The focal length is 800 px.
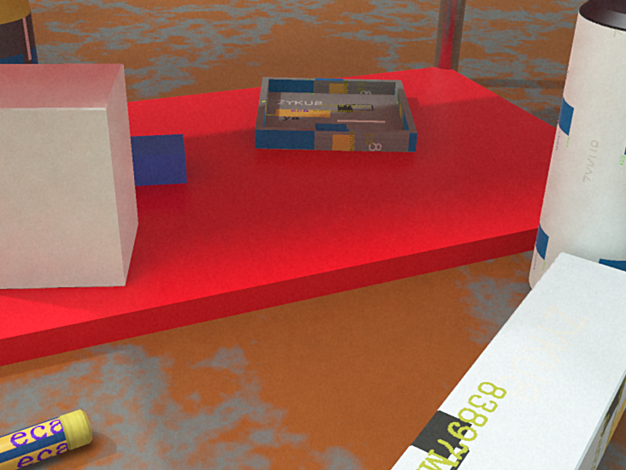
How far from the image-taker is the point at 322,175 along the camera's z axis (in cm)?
44.9

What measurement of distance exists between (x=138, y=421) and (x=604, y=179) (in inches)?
7.93

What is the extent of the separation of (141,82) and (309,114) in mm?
164

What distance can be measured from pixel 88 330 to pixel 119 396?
3.6 centimetres

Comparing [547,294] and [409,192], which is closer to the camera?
[547,294]

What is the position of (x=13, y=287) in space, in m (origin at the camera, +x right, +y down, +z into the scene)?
(-0.127, 0.022, 0.342)

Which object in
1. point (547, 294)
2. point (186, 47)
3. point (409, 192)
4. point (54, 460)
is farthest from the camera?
point (186, 47)

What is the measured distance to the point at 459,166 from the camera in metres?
0.47

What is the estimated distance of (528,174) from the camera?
45.7cm

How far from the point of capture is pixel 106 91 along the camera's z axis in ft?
1.06

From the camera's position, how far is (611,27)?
29.4cm

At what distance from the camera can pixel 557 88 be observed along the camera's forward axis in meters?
0.63

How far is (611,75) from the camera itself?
300 millimetres

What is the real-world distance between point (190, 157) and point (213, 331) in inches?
6.03

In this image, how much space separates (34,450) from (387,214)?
0.688 feet

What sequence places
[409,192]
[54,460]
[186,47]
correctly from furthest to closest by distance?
[186,47]
[409,192]
[54,460]

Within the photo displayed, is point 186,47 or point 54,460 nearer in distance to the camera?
point 54,460

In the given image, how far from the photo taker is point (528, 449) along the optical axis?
0.772 ft

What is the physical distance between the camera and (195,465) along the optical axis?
27.6cm

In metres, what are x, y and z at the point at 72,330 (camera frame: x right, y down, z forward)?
(-0.097, 0.038, 0.324)

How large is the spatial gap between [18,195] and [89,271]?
0.04 meters

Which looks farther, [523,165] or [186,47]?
[186,47]

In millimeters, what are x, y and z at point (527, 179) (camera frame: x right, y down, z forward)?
(121, -31, 452)
